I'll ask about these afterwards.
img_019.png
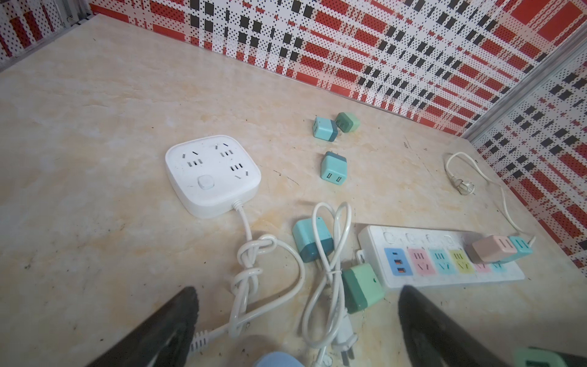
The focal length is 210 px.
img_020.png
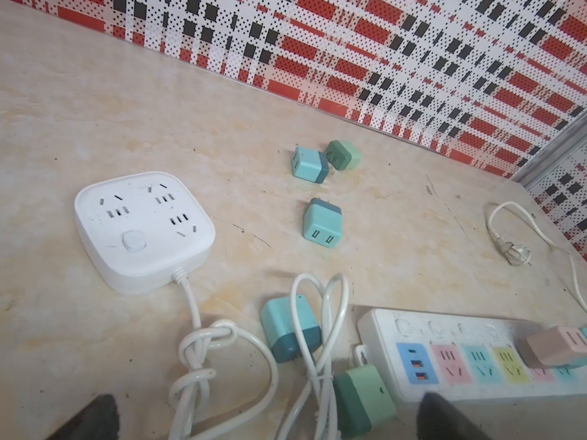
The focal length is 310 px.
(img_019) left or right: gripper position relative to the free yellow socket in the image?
left
